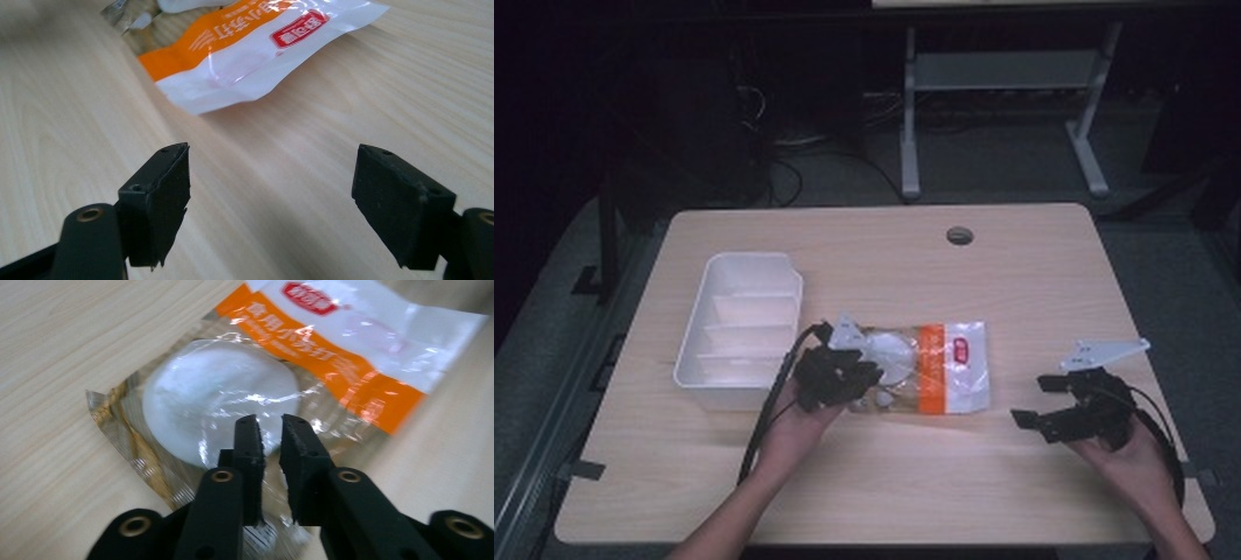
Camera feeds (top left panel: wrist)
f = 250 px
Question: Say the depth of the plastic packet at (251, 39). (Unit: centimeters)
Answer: Estimated at 18.2 centimeters.

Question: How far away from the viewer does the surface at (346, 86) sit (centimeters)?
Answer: 17.4 centimeters or so.

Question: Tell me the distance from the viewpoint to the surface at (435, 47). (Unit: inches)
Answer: It's 7.1 inches away.

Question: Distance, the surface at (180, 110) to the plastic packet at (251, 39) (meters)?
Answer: roughly 0.071 meters

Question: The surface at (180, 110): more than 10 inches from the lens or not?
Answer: No.

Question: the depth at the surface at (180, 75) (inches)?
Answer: It's 6.7 inches away.

